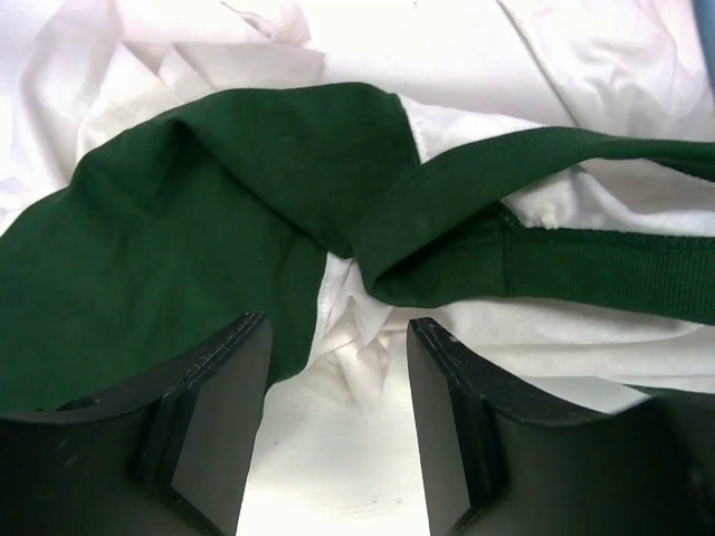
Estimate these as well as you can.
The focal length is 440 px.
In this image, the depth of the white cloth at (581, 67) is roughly 0.336 metres.
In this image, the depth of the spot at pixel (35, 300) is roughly 0.185 metres.
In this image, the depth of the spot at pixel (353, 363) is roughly 0.252 metres.
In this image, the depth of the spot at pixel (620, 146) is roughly 0.121 metres.
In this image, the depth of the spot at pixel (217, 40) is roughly 0.250 metres.
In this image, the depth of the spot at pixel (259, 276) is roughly 0.188 metres.
